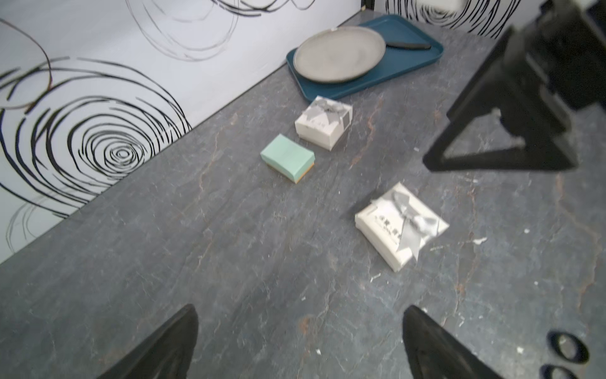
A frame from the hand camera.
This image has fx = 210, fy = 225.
How far does the green box near column 288, row 157 lie from the point of view of this shot?
Around 34.6 centimeters
How wide should I open the fingers to get around the back bow box near column 323, row 121?
Around 8.1 centimeters
What's the length of the vector from the grey plate near column 339, row 54 to the dark utensil near column 408, row 45?
Around 15.1 centimeters
Given the back bow box near column 323, row 121 and the dark utensil near column 408, row 45, return the one closer to the camera.
The back bow box
